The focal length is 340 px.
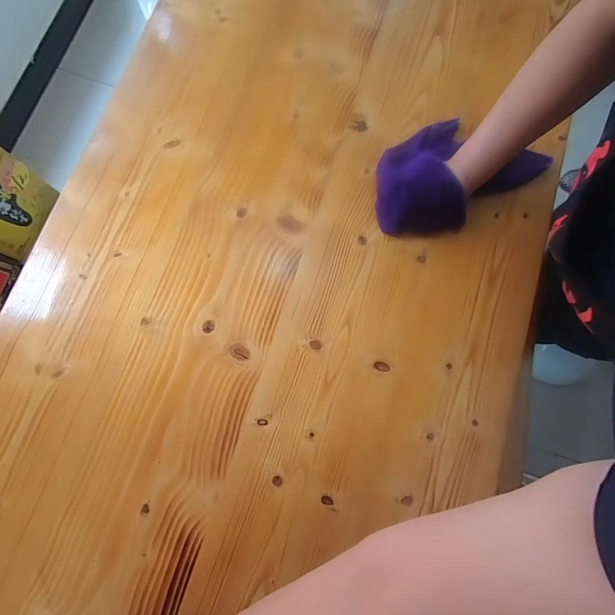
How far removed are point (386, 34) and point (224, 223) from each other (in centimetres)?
39.7

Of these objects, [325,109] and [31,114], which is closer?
[325,109]

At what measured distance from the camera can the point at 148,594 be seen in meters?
0.387

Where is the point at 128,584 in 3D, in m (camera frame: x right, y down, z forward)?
(-0.206, 0.319, 0.392)

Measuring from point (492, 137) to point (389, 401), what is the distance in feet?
1.138

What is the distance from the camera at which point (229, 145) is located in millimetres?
499

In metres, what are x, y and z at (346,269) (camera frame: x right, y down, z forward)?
(0.055, -0.052, 0.477)

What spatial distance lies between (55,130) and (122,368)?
69.02 inches

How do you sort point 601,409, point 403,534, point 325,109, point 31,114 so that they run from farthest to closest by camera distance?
point 31,114
point 601,409
point 325,109
point 403,534

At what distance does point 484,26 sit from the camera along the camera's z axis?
54.3 centimetres

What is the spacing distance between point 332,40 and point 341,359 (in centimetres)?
50.1

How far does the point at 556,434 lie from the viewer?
1.160 m

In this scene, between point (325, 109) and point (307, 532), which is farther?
point (325, 109)

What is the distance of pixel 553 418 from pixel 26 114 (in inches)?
95.93

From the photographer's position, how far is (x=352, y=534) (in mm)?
415

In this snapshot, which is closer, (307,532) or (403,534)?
(403,534)

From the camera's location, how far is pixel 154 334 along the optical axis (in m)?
0.451

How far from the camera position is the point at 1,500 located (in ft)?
1.320

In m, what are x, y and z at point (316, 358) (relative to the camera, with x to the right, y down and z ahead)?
(0.012, 0.068, 0.456)

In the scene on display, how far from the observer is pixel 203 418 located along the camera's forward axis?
435mm

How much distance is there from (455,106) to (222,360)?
51.1cm

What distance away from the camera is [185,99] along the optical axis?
515mm

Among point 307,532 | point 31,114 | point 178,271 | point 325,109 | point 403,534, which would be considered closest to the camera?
point 403,534
